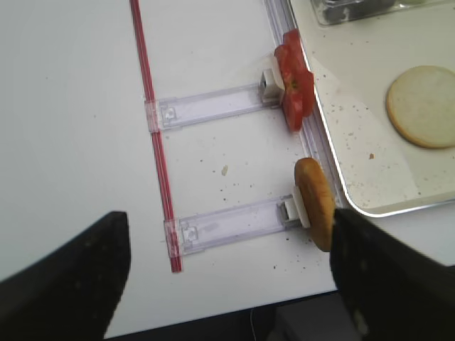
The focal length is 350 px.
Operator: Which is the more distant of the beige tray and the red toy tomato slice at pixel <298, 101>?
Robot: The beige tray
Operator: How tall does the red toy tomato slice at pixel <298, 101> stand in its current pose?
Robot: Approximately 2.6 in
